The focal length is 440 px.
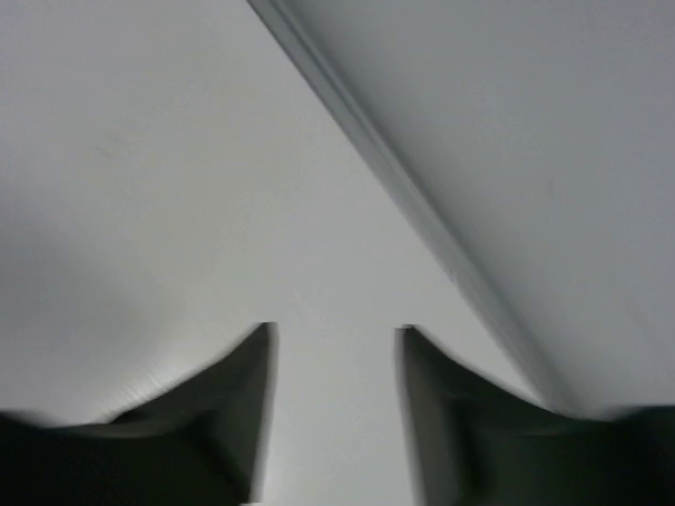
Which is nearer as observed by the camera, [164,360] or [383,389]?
[164,360]

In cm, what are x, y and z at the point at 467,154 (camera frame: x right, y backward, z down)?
(16.3, -55.0, -12.4)

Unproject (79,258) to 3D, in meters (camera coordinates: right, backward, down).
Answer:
(-0.217, -0.368, 0.004)

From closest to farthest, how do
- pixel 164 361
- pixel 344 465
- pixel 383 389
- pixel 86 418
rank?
pixel 86 418, pixel 164 361, pixel 344 465, pixel 383 389

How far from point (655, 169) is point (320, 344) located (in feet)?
1.253

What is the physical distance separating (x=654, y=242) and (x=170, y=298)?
510 mm

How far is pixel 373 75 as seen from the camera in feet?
1.832

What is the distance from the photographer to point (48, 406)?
0.339 meters

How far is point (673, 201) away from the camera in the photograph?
0.436 metres

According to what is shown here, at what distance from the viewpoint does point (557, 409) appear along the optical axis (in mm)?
69

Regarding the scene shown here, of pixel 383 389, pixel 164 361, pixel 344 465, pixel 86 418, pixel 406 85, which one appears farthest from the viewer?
pixel 406 85

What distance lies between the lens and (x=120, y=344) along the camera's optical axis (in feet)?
1.221

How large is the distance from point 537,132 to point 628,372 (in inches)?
15.43

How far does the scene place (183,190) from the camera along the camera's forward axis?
423mm

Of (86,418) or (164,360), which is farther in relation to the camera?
(164,360)

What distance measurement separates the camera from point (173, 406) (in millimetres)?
85

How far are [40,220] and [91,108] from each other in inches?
4.34

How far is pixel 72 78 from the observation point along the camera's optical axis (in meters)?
0.390

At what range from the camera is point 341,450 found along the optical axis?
0.459m

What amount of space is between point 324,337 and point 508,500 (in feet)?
1.310

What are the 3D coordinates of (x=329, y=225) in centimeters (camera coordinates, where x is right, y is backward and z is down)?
(-1.0, -50.2, -3.1)

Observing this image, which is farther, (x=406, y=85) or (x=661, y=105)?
(x=406, y=85)

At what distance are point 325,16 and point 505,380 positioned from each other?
561 millimetres
